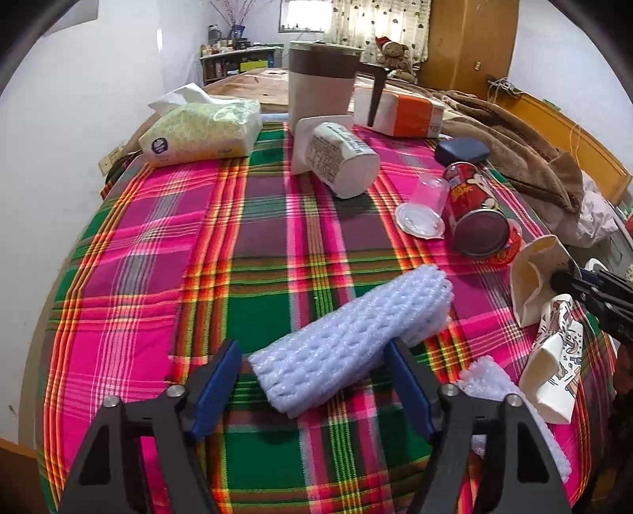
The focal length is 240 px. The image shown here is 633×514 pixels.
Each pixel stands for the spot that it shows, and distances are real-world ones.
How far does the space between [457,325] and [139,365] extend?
0.635 ft

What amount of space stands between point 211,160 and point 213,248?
0.467 ft

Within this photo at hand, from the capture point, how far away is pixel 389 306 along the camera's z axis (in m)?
0.111

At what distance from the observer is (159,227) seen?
16.7 cm

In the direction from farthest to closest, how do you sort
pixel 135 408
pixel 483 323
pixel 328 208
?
pixel 328 208 → pixel 483 323 → pixel 135 408

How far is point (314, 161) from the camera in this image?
190mm

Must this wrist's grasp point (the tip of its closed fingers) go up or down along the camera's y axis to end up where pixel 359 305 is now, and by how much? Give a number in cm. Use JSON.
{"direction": "up", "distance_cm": 2.2}

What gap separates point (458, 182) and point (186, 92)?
0.312m

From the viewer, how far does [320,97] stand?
223 mm

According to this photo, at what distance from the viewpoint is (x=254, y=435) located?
3.71 inches

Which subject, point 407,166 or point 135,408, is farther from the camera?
point 407,166

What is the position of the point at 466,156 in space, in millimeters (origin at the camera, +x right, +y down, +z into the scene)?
(212, -170, 260)

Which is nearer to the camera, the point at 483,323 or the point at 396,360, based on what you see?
the point at 396,360

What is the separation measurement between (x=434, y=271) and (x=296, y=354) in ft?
0.295

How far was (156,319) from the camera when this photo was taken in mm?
122

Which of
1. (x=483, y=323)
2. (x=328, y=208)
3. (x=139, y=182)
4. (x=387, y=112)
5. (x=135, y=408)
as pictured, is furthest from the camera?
(x=387, y=112)

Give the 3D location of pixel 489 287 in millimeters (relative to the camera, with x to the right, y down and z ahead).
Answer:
(136, 8, 154)

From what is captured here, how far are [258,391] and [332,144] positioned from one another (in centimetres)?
17.7

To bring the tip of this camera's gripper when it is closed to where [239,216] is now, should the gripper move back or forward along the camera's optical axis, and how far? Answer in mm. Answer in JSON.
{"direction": "forward", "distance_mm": 47}

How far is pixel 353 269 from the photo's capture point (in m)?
0.155

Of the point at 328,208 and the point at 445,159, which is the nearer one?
the point at 328,208

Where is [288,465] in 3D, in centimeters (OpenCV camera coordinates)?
(-1.2, 8.6, 8.6)

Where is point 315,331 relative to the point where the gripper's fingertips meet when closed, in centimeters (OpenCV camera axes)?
(0.0, -1.2, -2.9)

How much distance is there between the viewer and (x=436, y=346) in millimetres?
126

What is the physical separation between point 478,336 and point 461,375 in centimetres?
3.5

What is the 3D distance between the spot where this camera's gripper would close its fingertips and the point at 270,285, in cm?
4.2

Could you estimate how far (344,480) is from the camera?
3.26 inches
